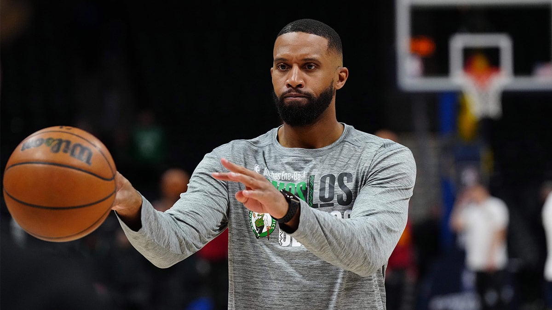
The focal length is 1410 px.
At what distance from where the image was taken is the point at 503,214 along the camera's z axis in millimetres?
20828

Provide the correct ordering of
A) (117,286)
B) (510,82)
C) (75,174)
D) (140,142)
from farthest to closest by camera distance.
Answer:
(140,142) → (510,82) → (117,286) → (75,174)

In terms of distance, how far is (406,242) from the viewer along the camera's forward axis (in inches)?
798

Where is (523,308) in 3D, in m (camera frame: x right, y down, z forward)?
(4.07, 2.52, 23.17)

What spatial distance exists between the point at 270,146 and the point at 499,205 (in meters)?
14.9

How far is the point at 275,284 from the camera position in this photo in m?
5.87

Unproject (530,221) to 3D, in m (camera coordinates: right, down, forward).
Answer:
(4.58, 1.20, 25.45)

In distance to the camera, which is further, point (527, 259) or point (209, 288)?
point (527, 259)

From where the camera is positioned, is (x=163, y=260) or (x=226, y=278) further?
(x=226, y=278)

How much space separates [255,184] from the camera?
4.84 metres

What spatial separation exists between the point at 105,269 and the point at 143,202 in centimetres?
1294

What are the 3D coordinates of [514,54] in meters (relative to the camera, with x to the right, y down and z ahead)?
(4.11, -1.74, 24.36)

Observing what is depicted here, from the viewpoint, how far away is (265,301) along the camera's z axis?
5.89 metres

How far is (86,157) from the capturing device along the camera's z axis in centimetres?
507

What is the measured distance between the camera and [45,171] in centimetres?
493

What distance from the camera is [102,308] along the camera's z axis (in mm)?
2494

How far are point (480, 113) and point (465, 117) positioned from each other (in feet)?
12.2

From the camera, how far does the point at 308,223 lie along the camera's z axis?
487 cm

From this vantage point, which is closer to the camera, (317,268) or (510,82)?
(317,268)

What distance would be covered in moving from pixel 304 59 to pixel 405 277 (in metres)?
14.6

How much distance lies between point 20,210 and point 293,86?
145 centimetres

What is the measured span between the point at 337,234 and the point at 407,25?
16576 mm

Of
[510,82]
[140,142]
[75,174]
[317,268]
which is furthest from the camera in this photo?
[140,142]
